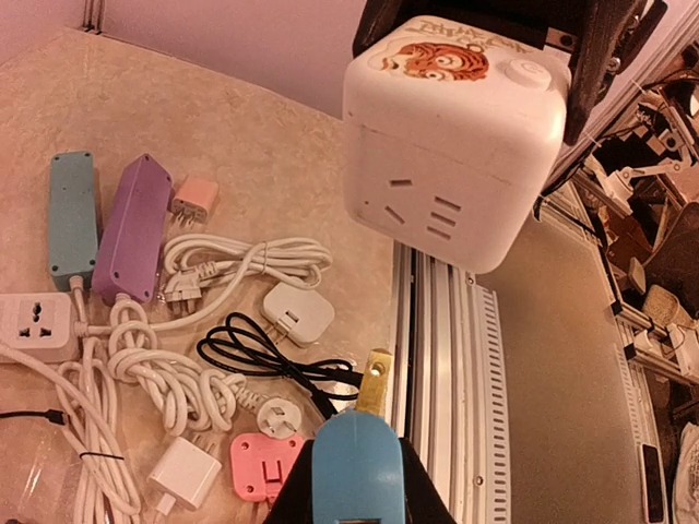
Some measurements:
the white plug at <299, 313> - width (millimetres): 64
farther one between the white power strip at <37, 321> and the white plug at <299, 313>: white plug
Euclidean distance the white plug at <299, 313> to the white power strip at <37, 321> (millimetres): 242
